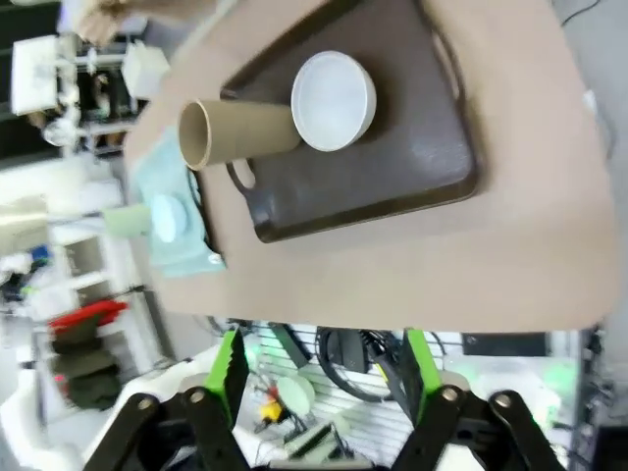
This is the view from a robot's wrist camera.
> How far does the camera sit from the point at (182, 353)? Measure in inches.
140.6
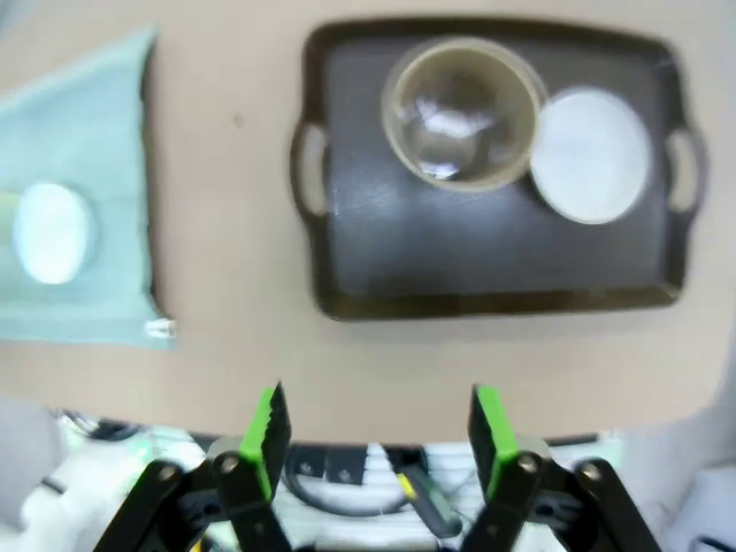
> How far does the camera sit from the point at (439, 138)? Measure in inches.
14.4
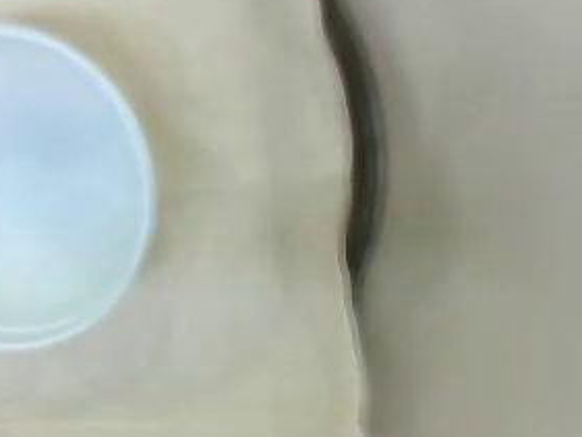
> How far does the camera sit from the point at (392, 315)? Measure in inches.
12.3
